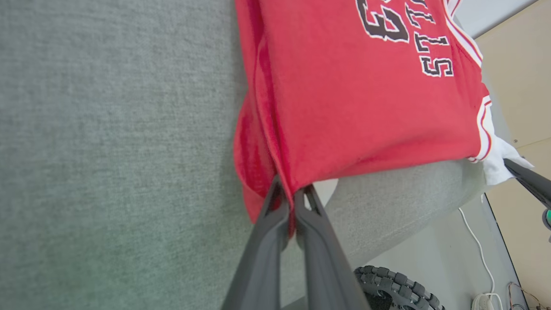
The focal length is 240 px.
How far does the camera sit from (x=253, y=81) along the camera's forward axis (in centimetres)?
11.5

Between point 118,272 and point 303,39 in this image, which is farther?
point 303,39

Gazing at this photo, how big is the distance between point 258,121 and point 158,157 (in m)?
0.04

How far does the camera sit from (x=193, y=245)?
101 mm

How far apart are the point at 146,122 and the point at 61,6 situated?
0.174ft

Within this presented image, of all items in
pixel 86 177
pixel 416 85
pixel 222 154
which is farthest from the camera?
pixel 416 85

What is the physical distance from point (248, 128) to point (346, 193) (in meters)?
0.08

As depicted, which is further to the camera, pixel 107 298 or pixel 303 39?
pixel 303 39

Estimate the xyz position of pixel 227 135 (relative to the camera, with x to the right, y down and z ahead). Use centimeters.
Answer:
(-2.3, -0.9, 11.3)

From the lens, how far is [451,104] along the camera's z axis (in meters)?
0.21

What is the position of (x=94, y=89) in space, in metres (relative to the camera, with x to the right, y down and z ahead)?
(-0.069, -0.025, 0.089)

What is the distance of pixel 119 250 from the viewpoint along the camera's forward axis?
8.8 centimetres

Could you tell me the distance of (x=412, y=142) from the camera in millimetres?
168

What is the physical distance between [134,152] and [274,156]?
55 millimetres

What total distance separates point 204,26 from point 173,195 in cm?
8.1

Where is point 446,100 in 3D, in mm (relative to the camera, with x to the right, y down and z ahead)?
(156, -50, 205)

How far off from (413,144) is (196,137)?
0.502 ft

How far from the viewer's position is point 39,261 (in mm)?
76

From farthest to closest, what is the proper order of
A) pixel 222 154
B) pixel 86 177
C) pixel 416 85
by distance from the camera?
pixel 416 85, pixel 222 154, pixel 86 177

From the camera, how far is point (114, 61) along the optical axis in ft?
0.31

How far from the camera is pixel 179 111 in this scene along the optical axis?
104 mm

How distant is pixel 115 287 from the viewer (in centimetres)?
8.7

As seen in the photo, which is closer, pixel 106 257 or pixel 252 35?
pixel 106 257
